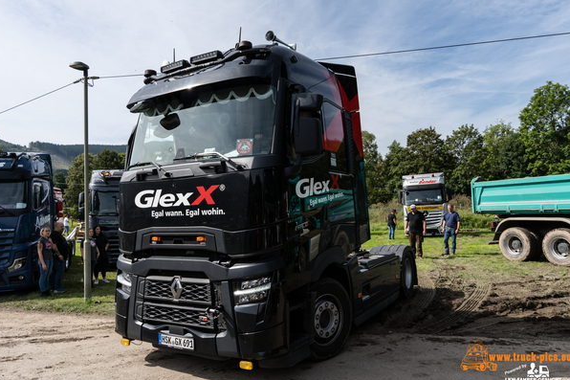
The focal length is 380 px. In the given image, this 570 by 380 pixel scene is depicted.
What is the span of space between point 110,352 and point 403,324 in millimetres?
4356

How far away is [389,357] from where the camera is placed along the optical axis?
182 inches

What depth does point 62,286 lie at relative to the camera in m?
10.4

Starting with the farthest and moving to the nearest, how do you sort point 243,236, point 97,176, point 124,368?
1. point 97,176
2. point 124,368
3. point 243,236

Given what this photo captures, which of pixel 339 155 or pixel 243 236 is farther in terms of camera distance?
pixel 339 155

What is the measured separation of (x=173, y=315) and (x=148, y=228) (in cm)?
96

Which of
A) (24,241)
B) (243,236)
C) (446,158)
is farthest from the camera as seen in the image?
(446,158)

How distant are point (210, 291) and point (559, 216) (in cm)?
1109

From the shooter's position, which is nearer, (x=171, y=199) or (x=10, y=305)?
(x=171, y=199)

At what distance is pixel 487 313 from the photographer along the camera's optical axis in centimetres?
662

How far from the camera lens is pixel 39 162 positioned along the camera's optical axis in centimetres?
1085

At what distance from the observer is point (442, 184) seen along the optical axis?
21096 mm

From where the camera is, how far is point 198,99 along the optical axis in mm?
4216

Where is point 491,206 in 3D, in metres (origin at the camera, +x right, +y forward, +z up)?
(6.69, 12.50, -0.53)

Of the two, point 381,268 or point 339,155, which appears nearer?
point 339,155

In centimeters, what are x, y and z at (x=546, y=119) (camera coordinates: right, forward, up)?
(2888, 4257, 783)

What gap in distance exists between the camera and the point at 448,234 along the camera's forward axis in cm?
1414

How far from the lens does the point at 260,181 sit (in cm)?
366

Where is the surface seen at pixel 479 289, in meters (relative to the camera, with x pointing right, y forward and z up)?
(4.22, 8.35, -2.15)

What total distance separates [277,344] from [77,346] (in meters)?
3.51

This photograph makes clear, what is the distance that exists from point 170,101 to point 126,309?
239 centimetres

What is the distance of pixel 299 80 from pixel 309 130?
2.67 feet

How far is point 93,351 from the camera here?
5.15m
